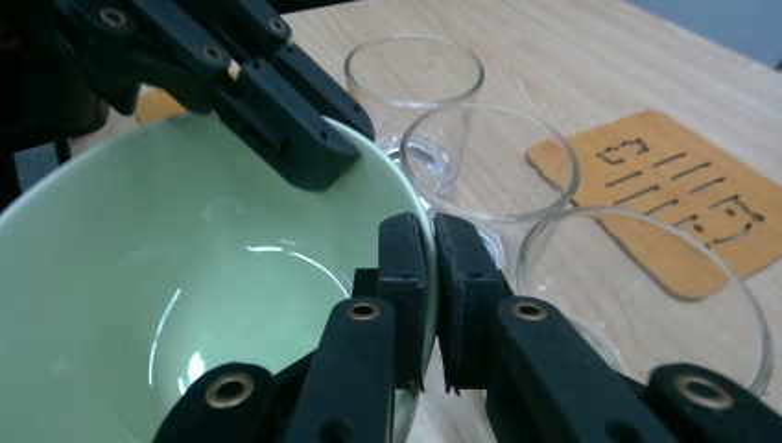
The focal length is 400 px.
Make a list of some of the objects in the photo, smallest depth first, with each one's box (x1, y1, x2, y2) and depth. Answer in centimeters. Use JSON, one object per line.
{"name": "clear drinking glass", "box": [516, 207, 773, 395], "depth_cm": 22.0}
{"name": "clear drinking glass", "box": [345, 35, 485, 159], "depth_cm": 24.4}
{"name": "wooden coaster", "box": [529, 111, 782, 299], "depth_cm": 28.9}

